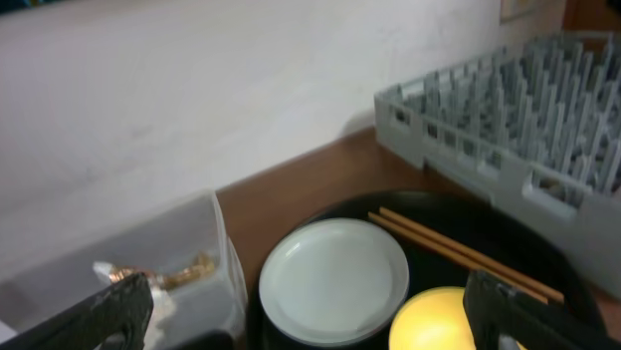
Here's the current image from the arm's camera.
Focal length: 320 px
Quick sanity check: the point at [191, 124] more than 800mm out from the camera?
Nope
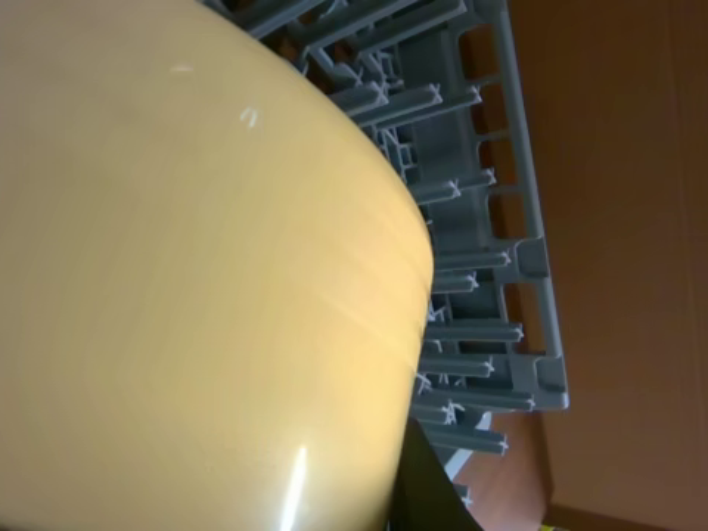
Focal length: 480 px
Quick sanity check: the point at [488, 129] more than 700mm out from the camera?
Nope
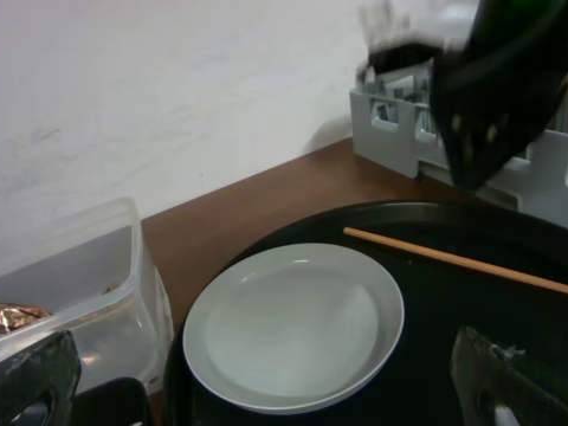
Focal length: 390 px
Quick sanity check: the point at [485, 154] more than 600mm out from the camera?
Nope
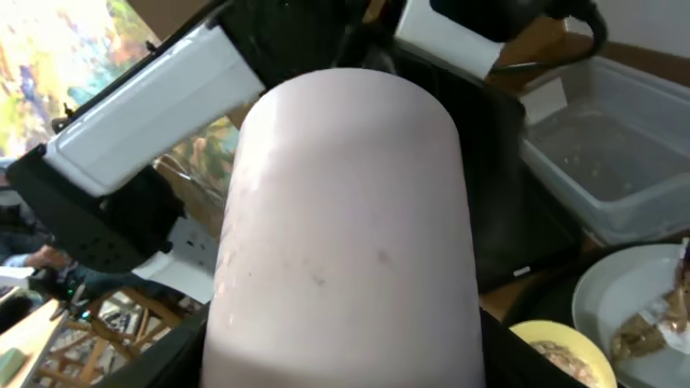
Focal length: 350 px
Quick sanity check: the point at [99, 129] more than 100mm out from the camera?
Yep
